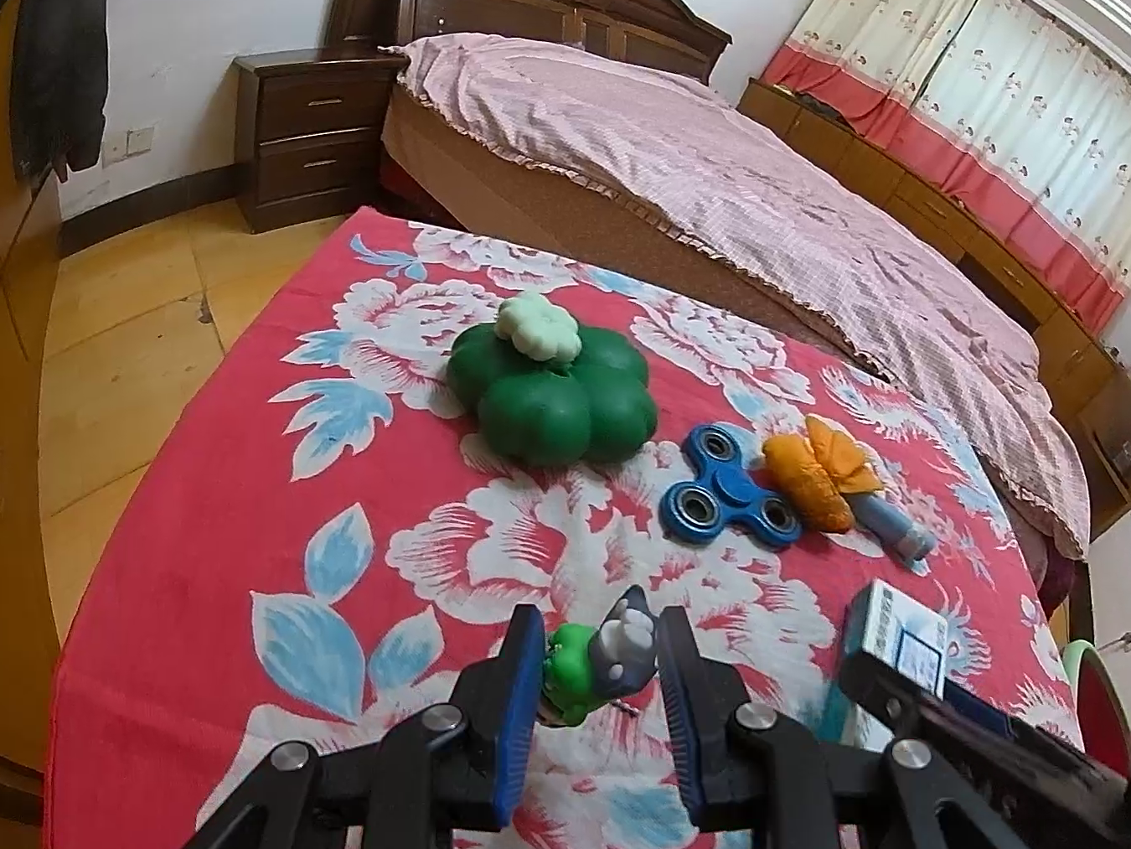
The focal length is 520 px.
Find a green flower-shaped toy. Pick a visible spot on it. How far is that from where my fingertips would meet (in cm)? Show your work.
Where the fingertips would meet: pixel (605, 623), depth ≈ 13.1 cm
Green flower-shaped toy: pixel (554, 412), depth ≈ 19.7 cm
Ahead = object depth - fingertip depth = 19.7 - 13.1 = 6.6 cm
Right of the fingertips ≈ -2.0 cm
Down from the fingertips ≈ -6.4 cm
Total distance = √(ahead² + right² + down²) = √(6.6² + (-2.0)² + (-6.4)²) = 9.4 cm
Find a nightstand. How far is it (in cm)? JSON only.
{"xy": [307, 109], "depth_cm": 90.5}
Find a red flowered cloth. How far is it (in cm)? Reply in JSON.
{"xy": [326, 540], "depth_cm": 15.9}
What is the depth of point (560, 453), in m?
0.200
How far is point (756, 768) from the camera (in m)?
0.069
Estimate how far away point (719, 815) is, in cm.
6.4
